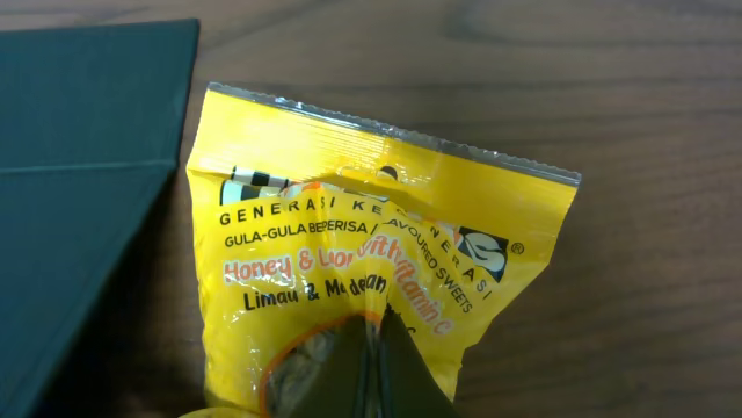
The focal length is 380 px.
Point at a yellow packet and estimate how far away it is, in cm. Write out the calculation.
Position in the image: (362, 216)
Edges: (195, 239), (497, 314)
Apparent size = sqrt((497 - 195)**2 + (314 - 239)**2) = 311 px
Real size ~ 9.1 cm
Distance = focal length * real size / apparent size = 380 * 9.1 / 311 = 11.1 cm
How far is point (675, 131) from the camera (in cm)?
15.0
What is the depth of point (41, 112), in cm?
16.3
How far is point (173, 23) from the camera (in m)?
0.179
